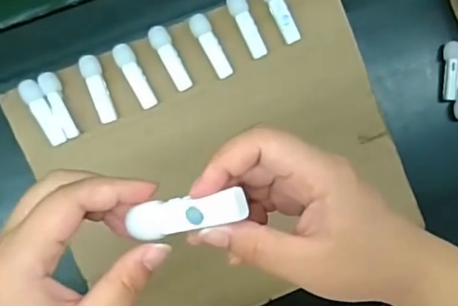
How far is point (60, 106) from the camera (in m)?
0.511
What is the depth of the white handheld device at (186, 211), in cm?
26.4
